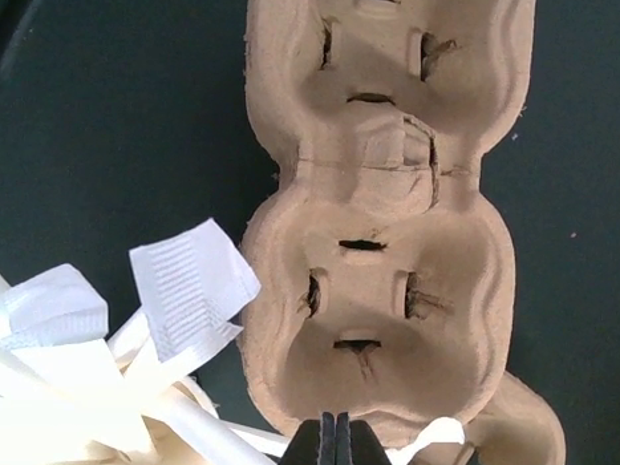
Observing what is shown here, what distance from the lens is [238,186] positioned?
298 millimetres

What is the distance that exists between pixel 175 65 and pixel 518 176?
216 mm

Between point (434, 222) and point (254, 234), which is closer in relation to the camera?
point (254, 234)

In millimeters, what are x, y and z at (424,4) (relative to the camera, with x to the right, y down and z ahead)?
(49, -97, 227)

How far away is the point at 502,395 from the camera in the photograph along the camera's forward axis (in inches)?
10.78

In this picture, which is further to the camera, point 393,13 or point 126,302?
point 126,302

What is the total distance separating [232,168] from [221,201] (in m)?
0.020

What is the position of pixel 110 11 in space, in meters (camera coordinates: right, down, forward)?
(-0.106, -0.118, 0.289)

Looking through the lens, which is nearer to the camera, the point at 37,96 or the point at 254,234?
the point at 254,234

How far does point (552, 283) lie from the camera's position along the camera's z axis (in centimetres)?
33.2

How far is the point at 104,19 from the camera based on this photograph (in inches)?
11.36

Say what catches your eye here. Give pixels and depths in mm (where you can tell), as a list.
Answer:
- brown pulp carrier [384,194]: 190 mm
- wrapped straw [217,431]

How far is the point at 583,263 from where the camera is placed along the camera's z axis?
0.336 meters

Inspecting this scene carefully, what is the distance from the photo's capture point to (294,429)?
0.191 meters

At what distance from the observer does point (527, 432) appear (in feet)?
0.946

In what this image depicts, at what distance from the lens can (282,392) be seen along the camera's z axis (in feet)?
0.638

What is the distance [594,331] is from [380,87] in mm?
231

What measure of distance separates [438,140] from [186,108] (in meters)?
0.153
